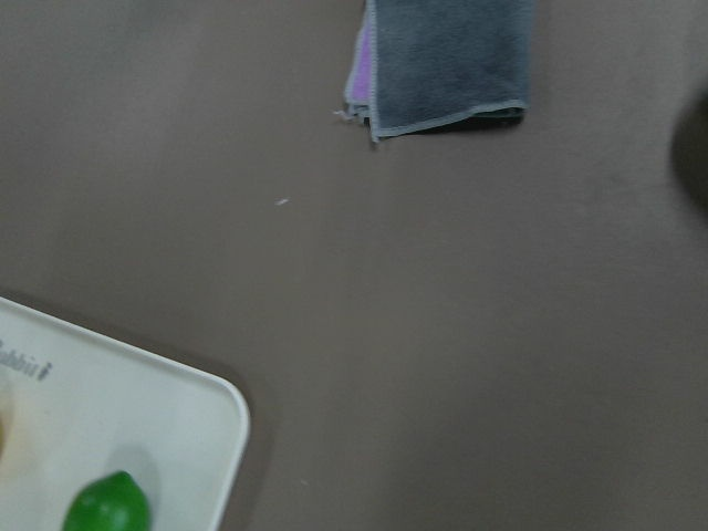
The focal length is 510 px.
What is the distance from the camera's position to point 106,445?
0.383 metres

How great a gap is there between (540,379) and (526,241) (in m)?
0.087

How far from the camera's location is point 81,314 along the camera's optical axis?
41.8 centimetres

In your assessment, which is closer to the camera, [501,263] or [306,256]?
[501,263]

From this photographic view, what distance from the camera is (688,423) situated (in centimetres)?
28.1

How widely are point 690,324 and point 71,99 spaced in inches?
20.85

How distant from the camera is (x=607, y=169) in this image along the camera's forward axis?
323 mm

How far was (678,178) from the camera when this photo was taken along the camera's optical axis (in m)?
0.310

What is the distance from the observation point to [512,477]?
300 mm

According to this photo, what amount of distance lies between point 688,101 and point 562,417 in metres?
0.211

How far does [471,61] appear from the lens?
1.170ft

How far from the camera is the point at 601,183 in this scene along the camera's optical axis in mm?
322

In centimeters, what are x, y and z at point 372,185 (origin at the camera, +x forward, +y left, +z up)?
(36.8, -1.2, 5.7)

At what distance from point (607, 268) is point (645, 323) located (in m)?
0.038

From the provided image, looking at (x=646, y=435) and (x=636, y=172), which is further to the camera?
(x=636, y=172)

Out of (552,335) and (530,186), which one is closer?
(552,335)

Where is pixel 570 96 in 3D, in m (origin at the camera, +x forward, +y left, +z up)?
(0.340, -0.143, 0.111)

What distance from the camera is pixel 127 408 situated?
385mm

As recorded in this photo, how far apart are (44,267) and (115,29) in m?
0.232

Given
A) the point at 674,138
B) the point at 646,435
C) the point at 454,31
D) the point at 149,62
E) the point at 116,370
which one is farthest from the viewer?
the point at 149,62

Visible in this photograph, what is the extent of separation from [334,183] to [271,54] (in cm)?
13.1

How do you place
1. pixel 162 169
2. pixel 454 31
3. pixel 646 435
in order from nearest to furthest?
pixel 646 435
pixel 454 31
pixel 162 169

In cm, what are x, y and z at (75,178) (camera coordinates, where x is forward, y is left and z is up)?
(45.5, 24.9, 7.6)
